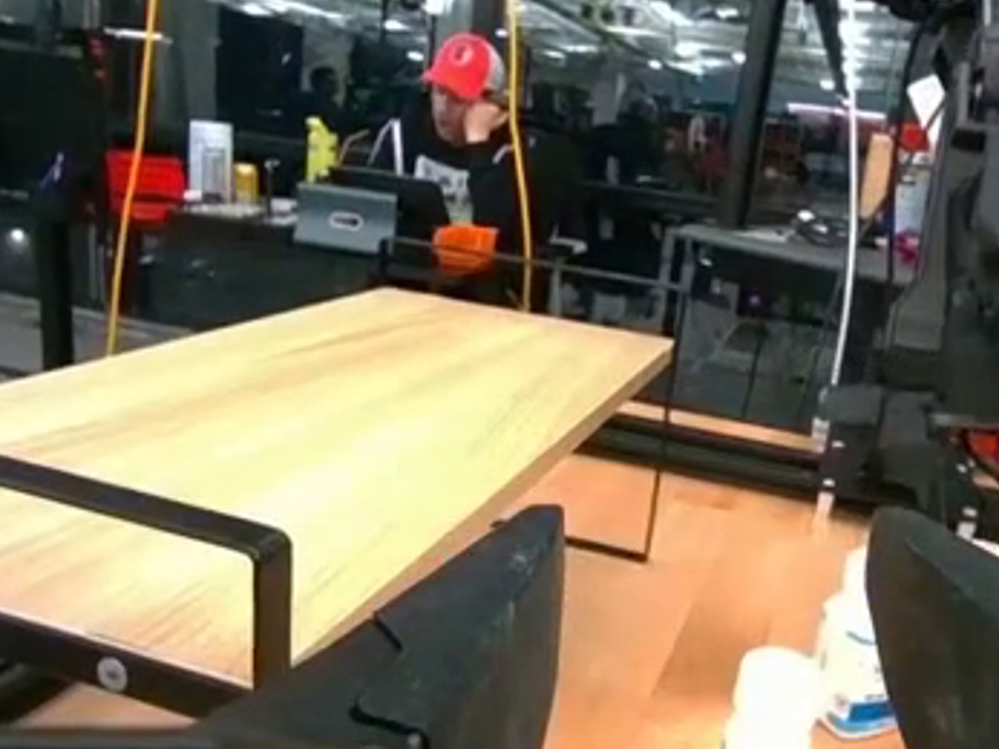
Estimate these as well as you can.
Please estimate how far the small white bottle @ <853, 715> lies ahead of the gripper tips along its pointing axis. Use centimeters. Roughly 26.7 centimeters.
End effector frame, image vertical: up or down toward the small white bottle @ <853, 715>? Down.
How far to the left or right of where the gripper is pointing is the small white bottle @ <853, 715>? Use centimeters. Right: 9.2 centimeters.
